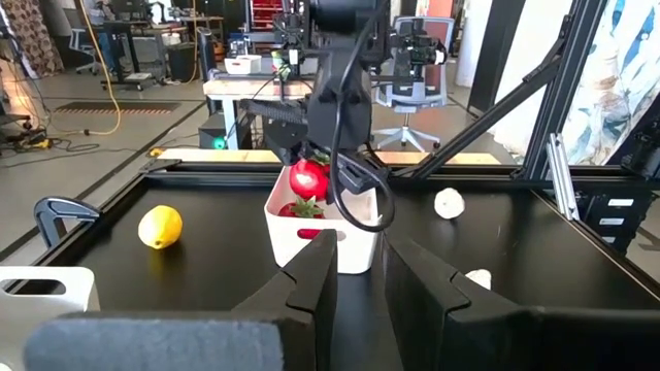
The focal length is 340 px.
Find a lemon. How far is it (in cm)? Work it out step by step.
Location: (161, 223)
Opposite edges: (147, 213), (175, 242)
Apparent size = √((175 − 147)² + (242 − 213)²) = 40 px
Real size ≈ 5.3 cm
Distance from the camera = focal length × real size / apparent size = 340 × 5.3 / 40 = 45.0 cm
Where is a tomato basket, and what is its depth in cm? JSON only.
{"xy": [356, 241], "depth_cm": 38.1}
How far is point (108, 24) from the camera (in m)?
4.45
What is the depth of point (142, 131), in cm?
350.8
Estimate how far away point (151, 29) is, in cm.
464.7
